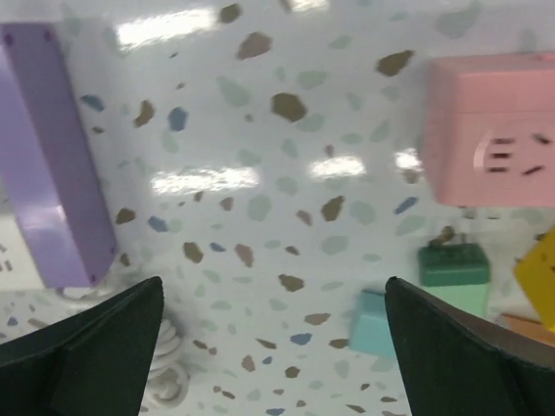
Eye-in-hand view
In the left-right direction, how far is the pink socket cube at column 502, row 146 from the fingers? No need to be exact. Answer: For the pink socket cube at column 502, row 146: 10 cm to the right.
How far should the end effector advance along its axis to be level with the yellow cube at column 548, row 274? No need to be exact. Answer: Something like 4 cm.
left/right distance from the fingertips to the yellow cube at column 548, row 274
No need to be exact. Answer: It comes to 16 cm to the right.
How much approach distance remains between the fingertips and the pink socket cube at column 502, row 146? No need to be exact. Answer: 5 cm along the approach axis.
